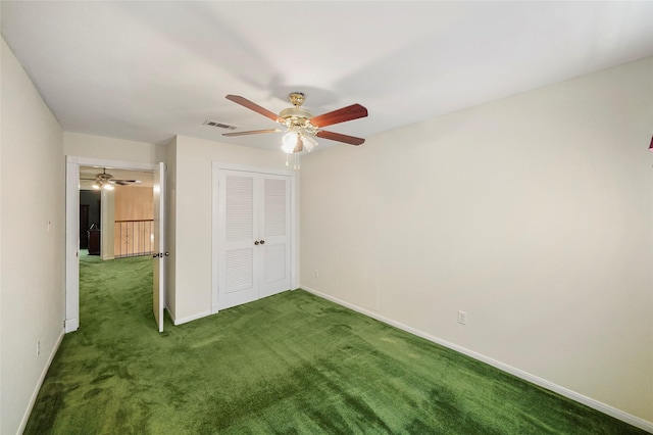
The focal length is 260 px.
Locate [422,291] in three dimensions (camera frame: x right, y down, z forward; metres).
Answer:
(1.11, 0.85, 2.96)

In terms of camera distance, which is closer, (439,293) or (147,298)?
(439,293)

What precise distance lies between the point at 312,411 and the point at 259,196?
3034 mm

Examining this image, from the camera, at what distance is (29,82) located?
6.21 ft

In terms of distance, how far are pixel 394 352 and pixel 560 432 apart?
127 centimetres

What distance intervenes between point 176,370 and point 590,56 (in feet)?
13.3

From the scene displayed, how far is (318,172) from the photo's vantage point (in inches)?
167

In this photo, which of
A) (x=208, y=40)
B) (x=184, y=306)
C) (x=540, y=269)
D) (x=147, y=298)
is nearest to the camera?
(x=208, y=40)

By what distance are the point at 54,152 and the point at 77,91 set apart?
3.41 feet

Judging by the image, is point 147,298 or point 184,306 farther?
point 147,298

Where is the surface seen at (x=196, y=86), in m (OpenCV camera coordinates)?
(-1.04, -1.04, 2.04)

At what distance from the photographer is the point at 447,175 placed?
2717mm

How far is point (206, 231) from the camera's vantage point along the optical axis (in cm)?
357

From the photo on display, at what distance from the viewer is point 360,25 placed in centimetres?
140

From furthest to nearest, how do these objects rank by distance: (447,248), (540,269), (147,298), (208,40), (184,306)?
(147,298) > (184,306) > (447,248) > (540,269) > (208,40)

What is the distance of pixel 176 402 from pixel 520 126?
11.9ft

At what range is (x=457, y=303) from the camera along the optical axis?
2664 millimetres

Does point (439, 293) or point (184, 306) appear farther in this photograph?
point (184, 306)

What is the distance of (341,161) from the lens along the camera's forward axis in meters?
3.87

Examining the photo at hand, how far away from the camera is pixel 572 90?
199 centimetres

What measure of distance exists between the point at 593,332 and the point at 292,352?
8.29ft

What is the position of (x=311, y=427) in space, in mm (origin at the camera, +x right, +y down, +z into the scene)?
(-101, 1425, 1741)

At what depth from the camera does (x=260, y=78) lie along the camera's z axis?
6.26 ft
